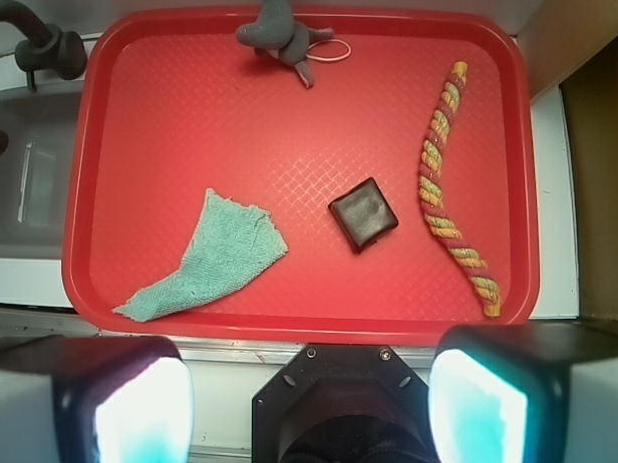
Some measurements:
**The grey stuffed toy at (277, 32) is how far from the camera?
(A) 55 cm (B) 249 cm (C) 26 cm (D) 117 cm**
(C)

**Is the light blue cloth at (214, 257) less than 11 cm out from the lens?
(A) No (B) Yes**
(A)

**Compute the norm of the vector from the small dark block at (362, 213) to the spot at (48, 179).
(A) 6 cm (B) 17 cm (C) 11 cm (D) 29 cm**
(D)

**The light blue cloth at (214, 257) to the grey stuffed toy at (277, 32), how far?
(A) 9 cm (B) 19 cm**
(B)

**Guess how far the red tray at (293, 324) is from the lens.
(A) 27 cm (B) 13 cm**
(A)

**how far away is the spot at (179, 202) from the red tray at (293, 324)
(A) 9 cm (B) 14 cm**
(B)

